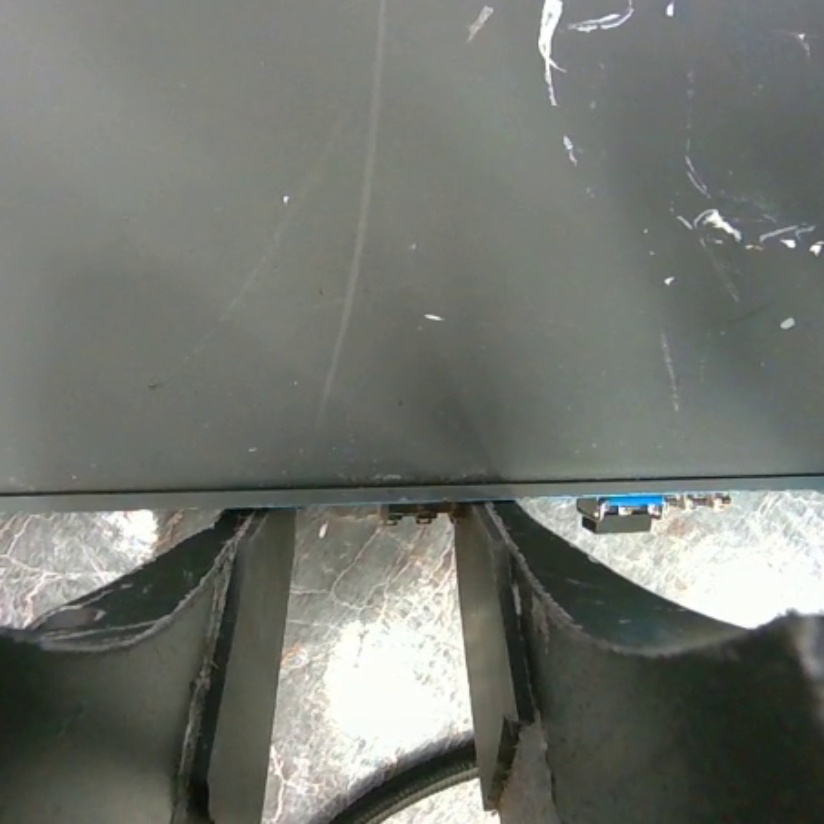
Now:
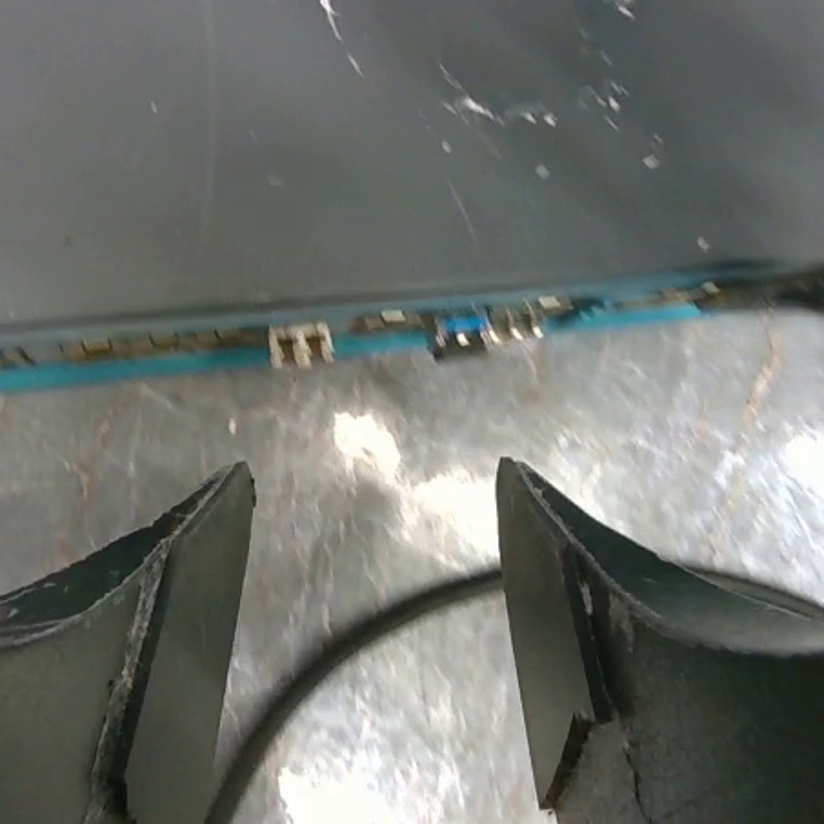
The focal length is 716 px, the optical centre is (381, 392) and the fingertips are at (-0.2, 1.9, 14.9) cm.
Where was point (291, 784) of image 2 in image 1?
out of view
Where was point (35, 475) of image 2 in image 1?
[96, 564]
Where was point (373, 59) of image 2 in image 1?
[596, 140]
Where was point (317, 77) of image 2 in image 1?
[514, 160]
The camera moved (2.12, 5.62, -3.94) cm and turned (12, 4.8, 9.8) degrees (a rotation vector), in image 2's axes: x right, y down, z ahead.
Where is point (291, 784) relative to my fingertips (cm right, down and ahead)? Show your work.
In image 1: out of view, so can't triangulate
Depth by eye ≈ 17.6 cm
Right of the camera ≈ -2.2 cm
Down from the camera ≈ 9.8 cm
From the fingertips = (right, down, depth) − fingertips = (-2.2, 9.8, 17.6) − (-0.2, 1.9, 14.9) = (-2.0, 7.9, 2.7) cm
Would the fingertips close on that exact spot? no
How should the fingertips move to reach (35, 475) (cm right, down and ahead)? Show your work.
In image 1: (96, 564)
Lens distortion: small
Without the rotation = (96, 564) rotated by (-12, -4.8, -9.8) degrees = (47, 803)
Disparity in y = 803 − 475 = 328 px
Pixels from centre = 803 − 392 = 411 px
Depth = (focal length × move down − pixels from centre × move ahead) ÷ disparity = (716 × 5.62 − 411 × (-3.94)) ÷ 328 = (4023.92 − (-1619.34)) ÷ 328 = 5643.26 ÷ 328 = 17.2 cm
Right of the camera = (x − centre x) × depth ÷ focal length = (35 − 381) × 17.2 ÷ 716 = -8.3 cm
Down from the camera = (y − centre y) × depth ÷ focal length = (475 − 392) × 17.2 ÷ 716 = 2.0 cm
From the fingertips = (right, down, depth) − fingertips = (-8.3, 2.0, 17.2) − (-0.2, 1.9, 14.9) = (-8.1, 0.1, 2.3) cm
Would the fingertips close on that exact spot? no
